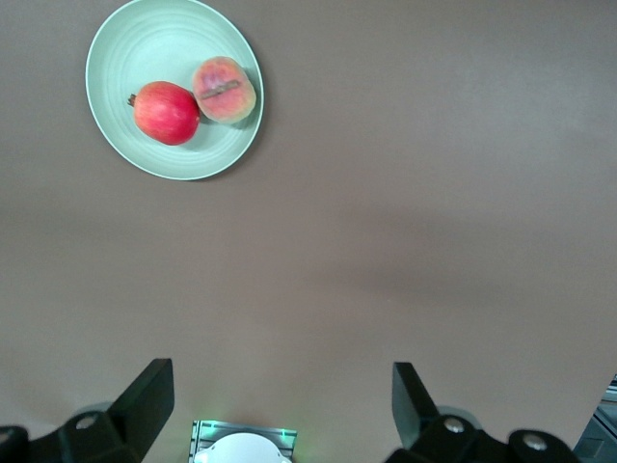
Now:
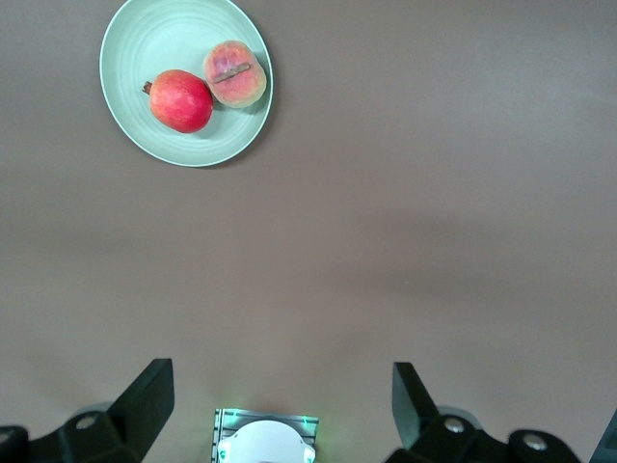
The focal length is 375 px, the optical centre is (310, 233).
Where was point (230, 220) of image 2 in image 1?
[215, 233]
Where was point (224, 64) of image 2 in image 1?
[212, 80]
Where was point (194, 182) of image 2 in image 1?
[179, 194]
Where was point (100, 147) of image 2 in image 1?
[84, 154]
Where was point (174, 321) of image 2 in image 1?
[154, 332]
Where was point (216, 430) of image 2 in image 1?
[193, 441]
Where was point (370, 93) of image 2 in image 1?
[360, 113]
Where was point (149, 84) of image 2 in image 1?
[133, 96]
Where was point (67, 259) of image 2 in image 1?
[46, 267]
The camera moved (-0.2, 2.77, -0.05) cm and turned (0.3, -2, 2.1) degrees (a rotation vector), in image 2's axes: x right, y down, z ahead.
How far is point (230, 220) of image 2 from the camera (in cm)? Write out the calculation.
Match in image 1: (215, 233)
Lens distortion: small
With the camera's turn undone = (215, 233) rotated by (-0.3, 2, -2.1) degrees = (229, 238)
Shift in y = 238 − 220 = 18 px
Pixels from centre = 238 − 233 = 5 px
Depth = (focal length × move down − pixels from centre × move ahead) ÷ shift = (375 × 2.77 − 5 × (-0.05)) ÷ 18 = (1038.75 − (-0.25)) ÷ 18 = 1039 ÷ 18 = 57.7 cm
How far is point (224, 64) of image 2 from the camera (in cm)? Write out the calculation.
Match in image 1: (212, 80)
Lens distortion: small
With the camera's turn undone = (212, 80) rotated by (-0.3, 2, -2.1) degrees = (221, 87)
Shift in y = 87 − 64 = 23 px
Pixels from centre = 87 − 233 = -146 px
Depth = (focal length × move down − pixels from centre × move ahead) ÷ shift = (375 × 2.77 − (-146) × (-0.05)) ÷ 23 = (1038.75 − 7.3) ÷ 23 = 1031.45 ÷ 23 = 44.8 cm
